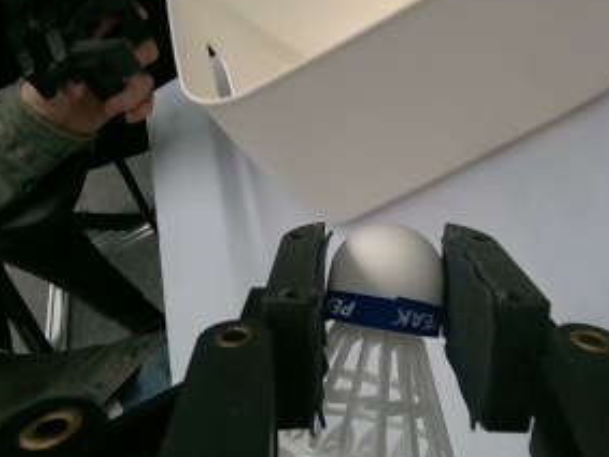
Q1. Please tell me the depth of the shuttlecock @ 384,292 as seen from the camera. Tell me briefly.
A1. 8.8 cm or so.

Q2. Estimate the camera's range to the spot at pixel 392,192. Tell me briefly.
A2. Somewhere near 31.3 cm.

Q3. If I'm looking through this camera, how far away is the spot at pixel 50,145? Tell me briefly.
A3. About 40.5 cm.

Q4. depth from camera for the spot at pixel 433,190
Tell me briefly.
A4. Roughly 32.4 cm from the viewpoint.

